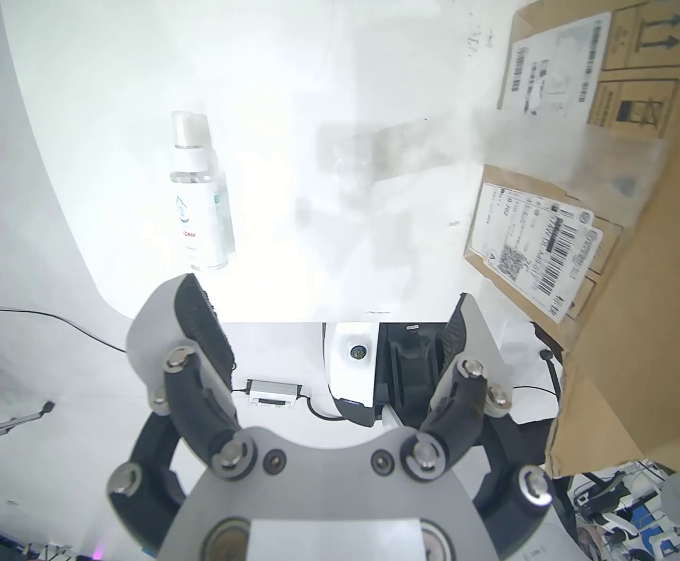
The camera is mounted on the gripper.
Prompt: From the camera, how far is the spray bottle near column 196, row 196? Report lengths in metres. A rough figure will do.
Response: That's 0.22 metres.

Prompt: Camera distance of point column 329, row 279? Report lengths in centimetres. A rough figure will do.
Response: It's about 32 centimetres away.

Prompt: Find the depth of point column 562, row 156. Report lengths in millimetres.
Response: It's 169 millimetres away.

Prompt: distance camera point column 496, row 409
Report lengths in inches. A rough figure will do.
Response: 3 inches from the camera.

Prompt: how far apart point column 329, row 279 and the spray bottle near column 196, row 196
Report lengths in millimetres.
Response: Looks like 170 millimetres.

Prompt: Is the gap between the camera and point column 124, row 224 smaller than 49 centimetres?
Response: yes

